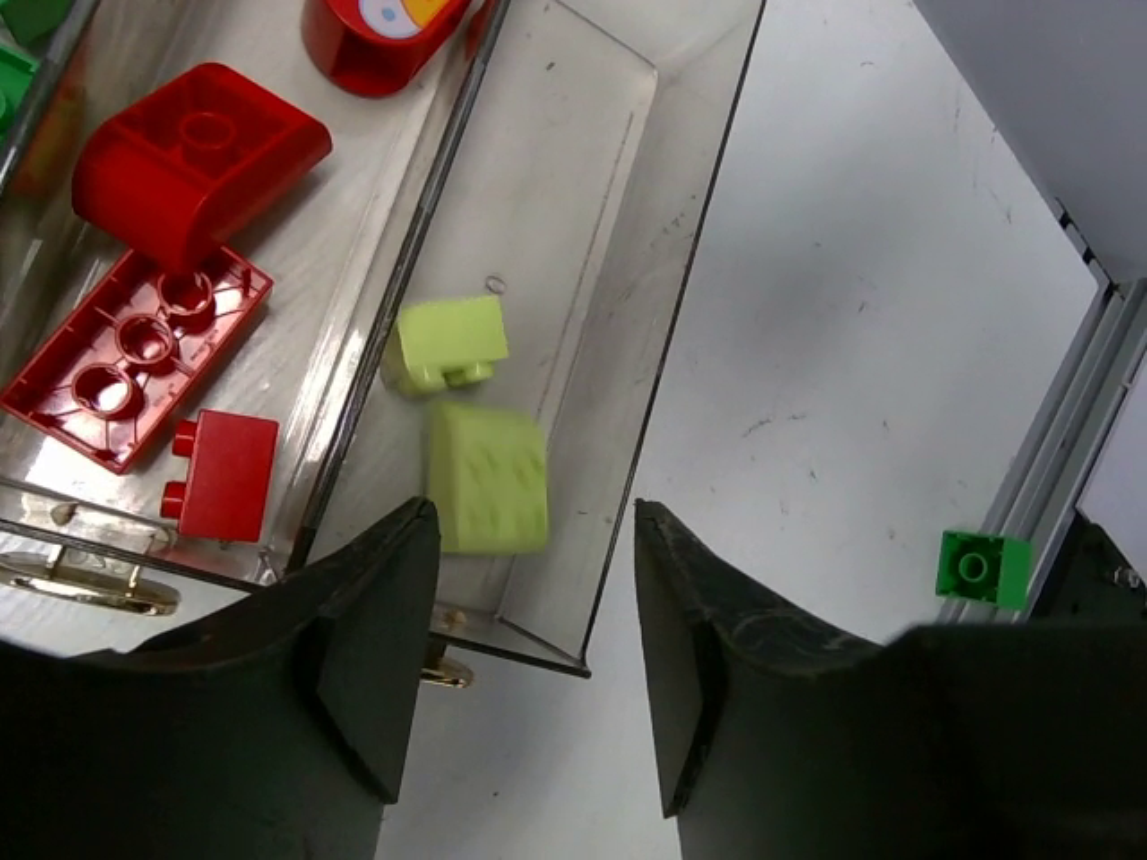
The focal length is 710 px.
Between the red lego near (221,502) and the lime brick near (448,344), the nearer to the camera turns out to be the red lego.
Straight-line distance, the red lego near (221,502) to the lime brick near (448,344): 3 inches.
